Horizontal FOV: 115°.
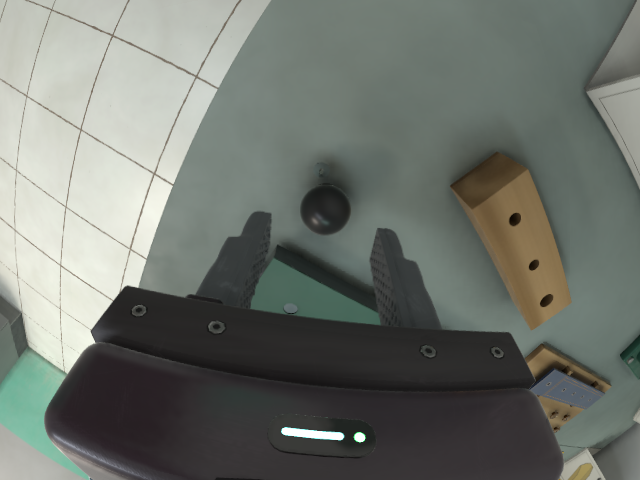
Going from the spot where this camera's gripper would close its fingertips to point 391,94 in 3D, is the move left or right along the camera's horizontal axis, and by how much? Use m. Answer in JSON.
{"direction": "right", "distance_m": 0.043}

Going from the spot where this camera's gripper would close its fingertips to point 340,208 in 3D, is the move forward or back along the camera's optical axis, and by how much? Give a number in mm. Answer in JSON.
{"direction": "forward", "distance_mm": 21}

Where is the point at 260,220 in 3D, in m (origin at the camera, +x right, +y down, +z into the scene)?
(-0.028, -0.009, 0.147)

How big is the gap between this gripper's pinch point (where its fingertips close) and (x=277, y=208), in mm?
68

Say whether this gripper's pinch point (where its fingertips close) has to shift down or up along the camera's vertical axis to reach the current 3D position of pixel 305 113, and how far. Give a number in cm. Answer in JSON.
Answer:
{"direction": "up", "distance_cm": 7.7}

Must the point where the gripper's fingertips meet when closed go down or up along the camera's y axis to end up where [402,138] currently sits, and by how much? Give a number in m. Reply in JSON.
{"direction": "up", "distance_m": 0.064}

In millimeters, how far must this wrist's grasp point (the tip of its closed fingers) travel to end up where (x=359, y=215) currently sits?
65

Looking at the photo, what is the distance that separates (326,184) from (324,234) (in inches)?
1.23

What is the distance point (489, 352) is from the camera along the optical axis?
2.82 inches

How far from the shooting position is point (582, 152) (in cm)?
18.6

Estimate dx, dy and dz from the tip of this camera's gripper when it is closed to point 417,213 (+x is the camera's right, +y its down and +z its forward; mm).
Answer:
(68, -17, 55)

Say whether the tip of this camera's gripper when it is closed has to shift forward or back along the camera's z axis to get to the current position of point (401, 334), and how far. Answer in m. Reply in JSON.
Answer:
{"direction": "back", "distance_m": 0.089}

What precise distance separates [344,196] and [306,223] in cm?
2.8

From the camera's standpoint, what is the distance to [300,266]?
0.751ft

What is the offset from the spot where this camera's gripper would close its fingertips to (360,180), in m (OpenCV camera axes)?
(0.026, -0.038, 0.045)

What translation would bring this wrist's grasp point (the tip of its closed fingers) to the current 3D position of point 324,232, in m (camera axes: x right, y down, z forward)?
(0.002, -0.003, 0.027)

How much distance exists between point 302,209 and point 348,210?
2.8 centimetres

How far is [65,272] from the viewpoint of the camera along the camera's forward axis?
1.287m

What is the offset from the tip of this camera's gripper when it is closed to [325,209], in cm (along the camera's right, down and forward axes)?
(0.2, -1.6, 1.8)

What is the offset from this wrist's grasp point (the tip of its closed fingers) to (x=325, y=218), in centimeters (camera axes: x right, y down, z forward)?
(0.2, -1.1, 2.0)
